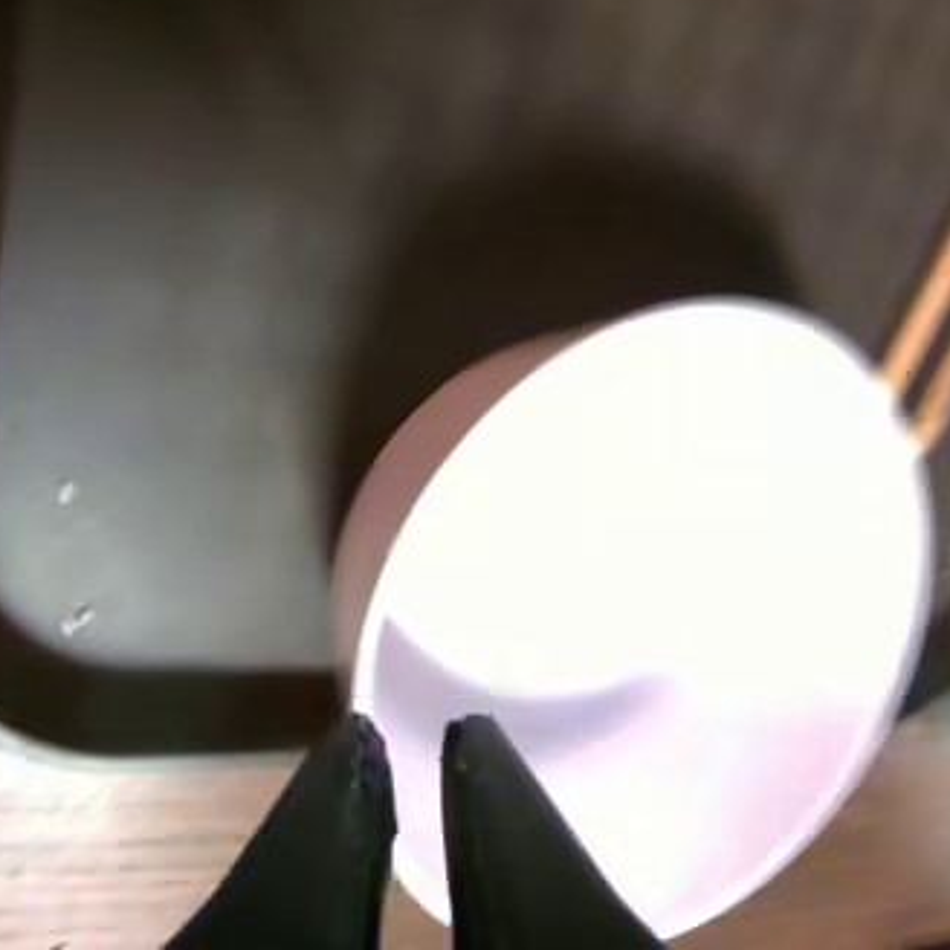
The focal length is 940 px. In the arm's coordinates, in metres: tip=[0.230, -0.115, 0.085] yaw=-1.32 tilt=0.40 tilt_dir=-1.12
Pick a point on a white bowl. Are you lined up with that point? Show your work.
White bowl: at (658, 603)
Where the gripper would land: (207, 434)
Error right in the picture ≈ 0.101 m
Error up in the picture ≈ -0.054 m
Picture right, in the arm's axes = (cos(yaw), sin(yaw)) = (cos(-1.32), sin(-1.32)) = (0.248, -0.969)
Picture up, in the arm's axes = (-sin(yaw), cos(yaw)) = (0.969, 0.248)
Move = error right · picture right + error up · picture up = 0.101 · (0.248, -0.969) + (-0.054) · (0.969, 0.248) = (-0.027, -0.111) m
Goal = tip + move = (0.230, -0.115) + (-0.027, -0.111) = (0.203, -0.226) m
Distance to move = √((-0.027)² + (-0.111)²) = 0.114 m
Lined up (within 0.02 m)? 0.114 ≥ 0.02, so no
